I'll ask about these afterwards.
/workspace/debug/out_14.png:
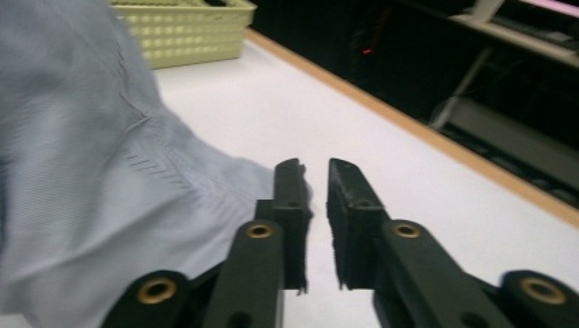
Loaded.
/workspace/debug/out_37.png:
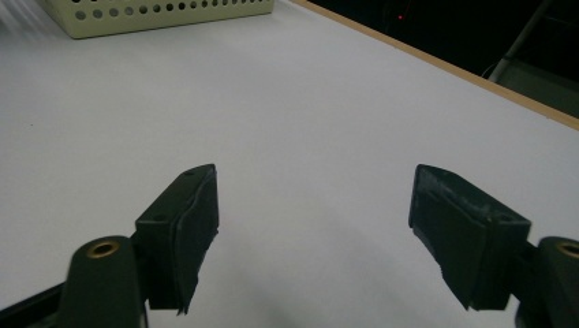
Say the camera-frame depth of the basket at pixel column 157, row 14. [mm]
330 mm.

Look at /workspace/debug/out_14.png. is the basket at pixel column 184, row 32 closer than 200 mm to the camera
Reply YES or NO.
NO.

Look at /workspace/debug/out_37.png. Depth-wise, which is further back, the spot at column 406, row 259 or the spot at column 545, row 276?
The spot at column 406, row 259.

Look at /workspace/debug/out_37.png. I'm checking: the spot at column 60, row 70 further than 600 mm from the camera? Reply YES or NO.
NO.

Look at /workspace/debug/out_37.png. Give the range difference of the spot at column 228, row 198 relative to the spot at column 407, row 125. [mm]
-95 mm.

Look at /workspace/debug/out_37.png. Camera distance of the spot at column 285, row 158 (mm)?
214 mm.

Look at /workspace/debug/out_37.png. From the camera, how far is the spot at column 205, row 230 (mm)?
85 mm.

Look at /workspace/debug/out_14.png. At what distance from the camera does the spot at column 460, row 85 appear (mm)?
1520 mm.

